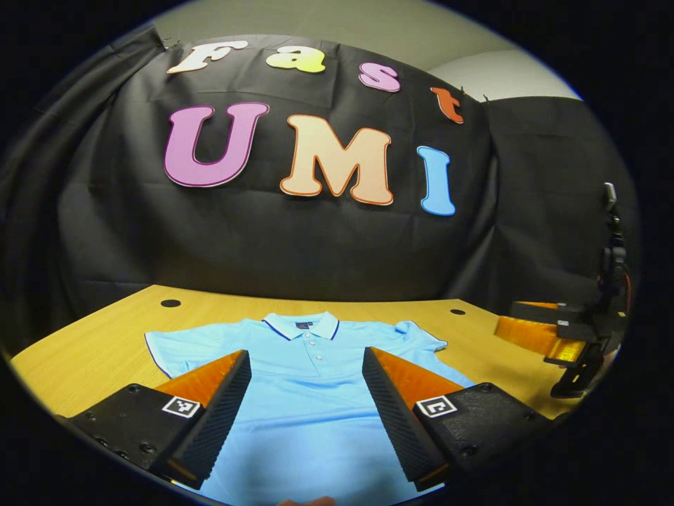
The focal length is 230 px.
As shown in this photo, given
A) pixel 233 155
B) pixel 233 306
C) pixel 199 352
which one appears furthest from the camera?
pixel 233 155

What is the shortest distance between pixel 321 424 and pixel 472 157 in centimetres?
103.9

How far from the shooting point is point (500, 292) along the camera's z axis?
0.655m

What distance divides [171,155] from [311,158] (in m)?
0.439

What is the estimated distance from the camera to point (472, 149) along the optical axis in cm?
73.4

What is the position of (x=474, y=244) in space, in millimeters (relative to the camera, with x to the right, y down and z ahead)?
(531, -38, 749)

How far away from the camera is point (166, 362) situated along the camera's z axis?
0.208 meters

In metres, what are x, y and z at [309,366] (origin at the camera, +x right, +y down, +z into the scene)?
(-0.034, 0.177, 0.271)

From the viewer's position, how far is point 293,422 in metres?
0.163

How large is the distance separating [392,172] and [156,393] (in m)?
0.737

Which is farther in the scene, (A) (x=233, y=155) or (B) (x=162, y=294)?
(A) (x=233, y=155)

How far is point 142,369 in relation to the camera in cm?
17.0

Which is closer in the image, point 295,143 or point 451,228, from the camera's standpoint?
point 295,143

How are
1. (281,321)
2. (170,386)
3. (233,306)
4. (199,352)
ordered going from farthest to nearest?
1. (233,306)
2. (281,321)
3. (199,352)
4. (170,386)

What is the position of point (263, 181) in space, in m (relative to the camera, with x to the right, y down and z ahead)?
(-0.197, -0.225, 0.566)

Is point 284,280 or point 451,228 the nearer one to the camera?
point 284,280

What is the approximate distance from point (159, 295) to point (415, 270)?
2.487 feet

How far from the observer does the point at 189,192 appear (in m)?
0.518

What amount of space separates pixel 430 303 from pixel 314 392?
0.553m

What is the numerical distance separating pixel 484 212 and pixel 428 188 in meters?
0.314

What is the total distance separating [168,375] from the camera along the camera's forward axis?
183 millimetres

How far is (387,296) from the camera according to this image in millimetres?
683

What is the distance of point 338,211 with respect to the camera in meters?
0.618
